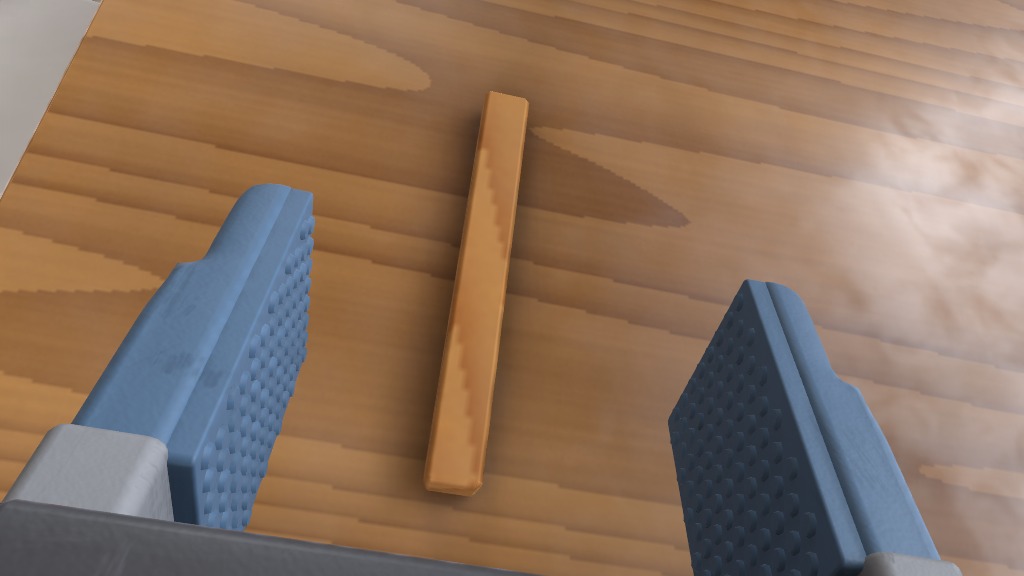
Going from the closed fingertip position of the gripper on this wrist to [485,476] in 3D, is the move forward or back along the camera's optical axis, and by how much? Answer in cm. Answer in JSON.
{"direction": "forward", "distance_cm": 11.5}

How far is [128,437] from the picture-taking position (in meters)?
0.074

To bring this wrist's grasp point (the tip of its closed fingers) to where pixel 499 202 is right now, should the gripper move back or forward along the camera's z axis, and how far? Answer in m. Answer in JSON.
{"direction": "forward", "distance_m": 0.146}

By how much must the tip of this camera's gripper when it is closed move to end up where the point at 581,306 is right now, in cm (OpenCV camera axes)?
(2.6, 0.2, 15.0)

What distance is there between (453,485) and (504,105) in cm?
15.2

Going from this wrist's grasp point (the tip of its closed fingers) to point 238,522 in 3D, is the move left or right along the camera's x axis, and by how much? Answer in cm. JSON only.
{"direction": "left", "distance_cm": 3.7}

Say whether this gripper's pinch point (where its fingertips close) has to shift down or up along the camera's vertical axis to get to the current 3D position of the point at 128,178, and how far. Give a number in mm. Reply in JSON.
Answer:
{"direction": "up", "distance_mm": 45}

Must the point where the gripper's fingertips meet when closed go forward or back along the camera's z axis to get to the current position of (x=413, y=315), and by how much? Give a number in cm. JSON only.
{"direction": "forward", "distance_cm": 13.5}

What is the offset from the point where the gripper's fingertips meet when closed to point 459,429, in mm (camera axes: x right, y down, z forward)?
(-17, 40, 105)

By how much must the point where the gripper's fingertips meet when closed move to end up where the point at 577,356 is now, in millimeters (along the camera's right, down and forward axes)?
(24, 20, 141)

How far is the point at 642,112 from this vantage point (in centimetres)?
33.1

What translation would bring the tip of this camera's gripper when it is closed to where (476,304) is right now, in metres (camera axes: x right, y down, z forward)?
(-0.012, 0.000, 0.125)

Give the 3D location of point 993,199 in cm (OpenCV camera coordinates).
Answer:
(22.7, -4.2, 34.9)

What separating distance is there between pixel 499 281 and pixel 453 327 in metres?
0.024

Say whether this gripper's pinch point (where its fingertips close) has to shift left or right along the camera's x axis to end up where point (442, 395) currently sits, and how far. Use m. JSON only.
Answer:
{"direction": "left", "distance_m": 0.023}

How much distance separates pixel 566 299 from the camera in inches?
11.08

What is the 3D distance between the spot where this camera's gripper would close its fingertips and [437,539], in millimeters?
129

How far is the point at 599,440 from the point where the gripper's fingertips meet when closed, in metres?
0.140

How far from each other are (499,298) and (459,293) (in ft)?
0.046

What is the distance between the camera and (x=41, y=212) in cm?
25.7
